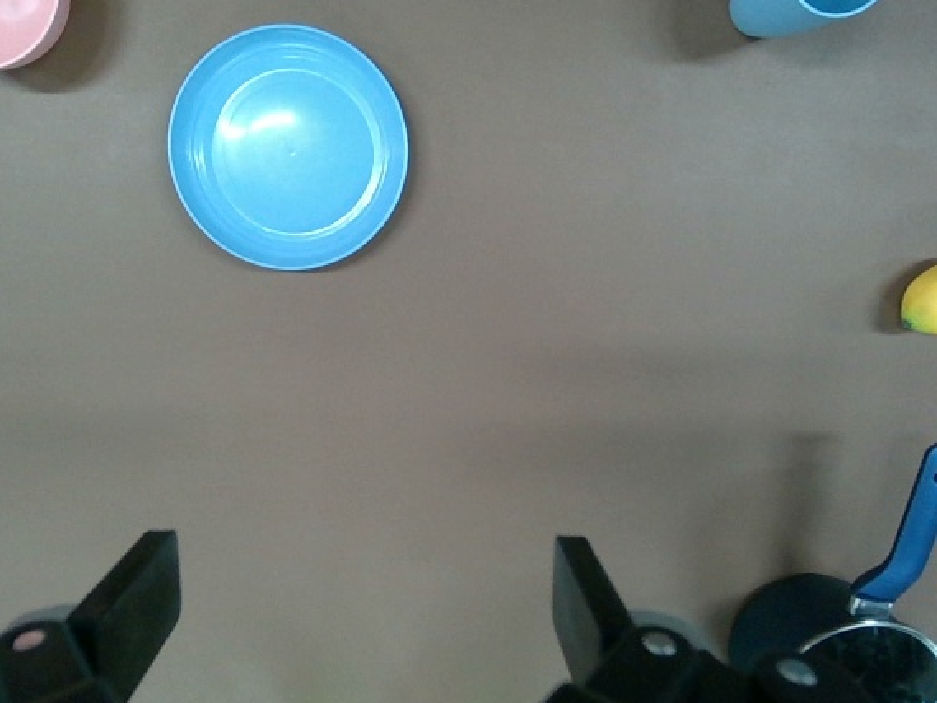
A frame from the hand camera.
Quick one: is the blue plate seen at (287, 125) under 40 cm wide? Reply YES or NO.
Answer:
YES
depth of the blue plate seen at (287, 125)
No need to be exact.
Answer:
54 cm
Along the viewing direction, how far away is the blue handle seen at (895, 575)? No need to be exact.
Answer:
53 cm
